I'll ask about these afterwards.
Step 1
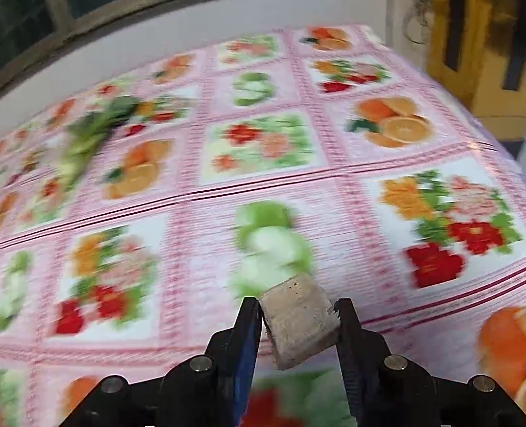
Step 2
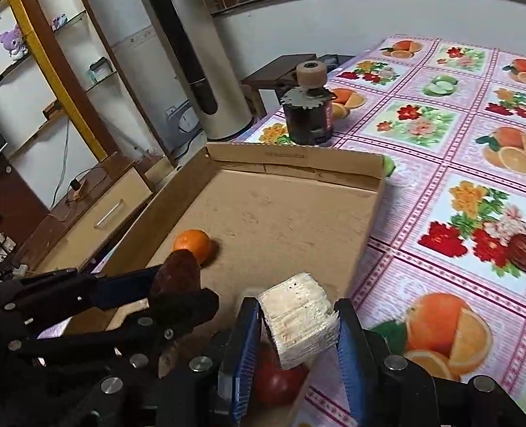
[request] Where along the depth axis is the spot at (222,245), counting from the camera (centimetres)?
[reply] 27.1 cm.
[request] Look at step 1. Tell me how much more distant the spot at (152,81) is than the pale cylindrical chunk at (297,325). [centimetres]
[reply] 33.4 cm.
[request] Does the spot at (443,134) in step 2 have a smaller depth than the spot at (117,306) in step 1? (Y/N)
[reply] N.
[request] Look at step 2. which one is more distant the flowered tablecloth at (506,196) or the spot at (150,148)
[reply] The spot at (150,148).
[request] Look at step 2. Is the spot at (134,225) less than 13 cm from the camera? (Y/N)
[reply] N.
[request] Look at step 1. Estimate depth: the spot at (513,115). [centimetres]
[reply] 95.9 cm.
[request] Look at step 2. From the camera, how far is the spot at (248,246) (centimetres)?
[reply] 26.1 cm.
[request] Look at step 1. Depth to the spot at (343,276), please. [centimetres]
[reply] 16.5 cm.
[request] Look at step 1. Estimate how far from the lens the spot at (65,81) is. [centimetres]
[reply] 107.7 cm.
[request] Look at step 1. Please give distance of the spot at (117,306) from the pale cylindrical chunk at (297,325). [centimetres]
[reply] 14.0 cm.
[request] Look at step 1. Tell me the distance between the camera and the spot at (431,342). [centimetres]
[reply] 12.8 cm.
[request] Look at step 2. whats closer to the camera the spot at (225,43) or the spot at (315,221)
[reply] The spot at (315,221).
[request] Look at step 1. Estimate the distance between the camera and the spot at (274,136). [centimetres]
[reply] 27.2 cm.
